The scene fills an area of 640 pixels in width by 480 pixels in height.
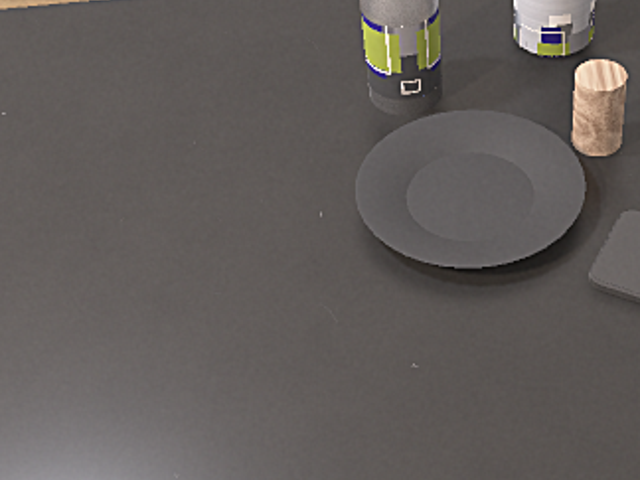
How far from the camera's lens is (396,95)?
0.881 m

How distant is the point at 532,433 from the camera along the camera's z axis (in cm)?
68.2

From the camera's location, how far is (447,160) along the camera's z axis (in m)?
0.847

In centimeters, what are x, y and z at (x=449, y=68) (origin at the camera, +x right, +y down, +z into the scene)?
(10.2, -13.6, 92.9)

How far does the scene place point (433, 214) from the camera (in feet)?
2.659

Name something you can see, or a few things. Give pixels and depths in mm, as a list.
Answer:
- bottle (401, 26): 836 mm

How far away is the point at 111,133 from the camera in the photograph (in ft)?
3.002

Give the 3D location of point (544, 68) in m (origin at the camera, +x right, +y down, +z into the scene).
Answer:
(0.176, -0.135, 0.917)

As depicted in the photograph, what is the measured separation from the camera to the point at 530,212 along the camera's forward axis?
80.1cm

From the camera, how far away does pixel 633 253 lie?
759 millimetres

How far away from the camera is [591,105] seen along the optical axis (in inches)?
31.81
